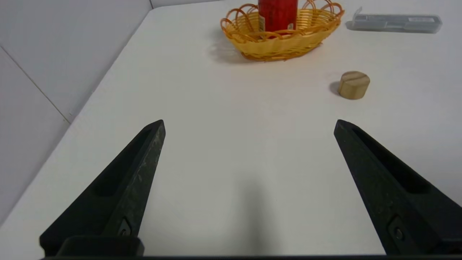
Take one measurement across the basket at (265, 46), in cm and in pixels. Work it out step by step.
Actual size ≈ 15.9 cm
Edge pixels: (225, 34), (337, 27)
Size in pixels = √((337 - 225)² + (34 - 27)²) = 112 px
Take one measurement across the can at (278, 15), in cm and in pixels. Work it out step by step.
Actual size ≈ 5.5 cm
Edge pixels: (259, 15), (296, 15)
Size in pixels = 296 - 259 = 37 px
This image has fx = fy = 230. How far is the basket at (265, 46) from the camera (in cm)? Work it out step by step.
Depth = focal length × actual size / size in pixels = 230 × 15.9 / 112 = 32.7 cm
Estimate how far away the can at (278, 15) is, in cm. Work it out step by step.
Depth = focal length × actual size / size in pixels = 230 × 5.5 / 37 = 34.2 cm
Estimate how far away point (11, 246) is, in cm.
20.8
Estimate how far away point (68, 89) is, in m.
0.32
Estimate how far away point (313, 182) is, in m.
0.22
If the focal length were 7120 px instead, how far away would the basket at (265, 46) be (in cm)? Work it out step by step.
Depth = focal length × actual size / size in pixels = 7120 × 15.9 / 112 = 1010.8 cm
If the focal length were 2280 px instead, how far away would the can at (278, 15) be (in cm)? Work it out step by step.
Depth = focal length × actual size / size in pixels = 2280 × 5.5 / 37 = 338.9 cm
